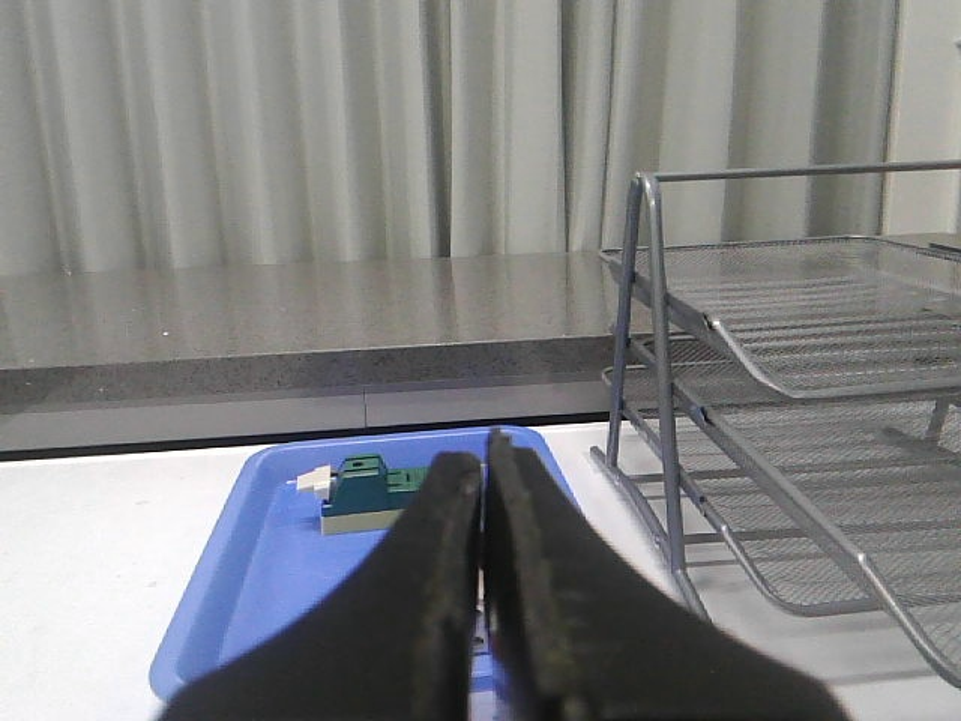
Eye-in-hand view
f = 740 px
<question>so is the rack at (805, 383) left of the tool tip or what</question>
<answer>no</answer>
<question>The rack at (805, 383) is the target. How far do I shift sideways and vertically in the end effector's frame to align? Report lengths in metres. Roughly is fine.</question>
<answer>Move the gripper 0.18 metres to the right and 0.10 metres down.</answer>
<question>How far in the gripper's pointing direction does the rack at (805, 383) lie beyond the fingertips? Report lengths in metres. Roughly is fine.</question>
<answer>Estimated 0.28 metres.</answer>
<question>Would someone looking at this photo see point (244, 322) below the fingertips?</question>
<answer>No.</answer>
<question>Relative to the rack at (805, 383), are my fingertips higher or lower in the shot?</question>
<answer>The fingertips are lower in the shot.</answer>
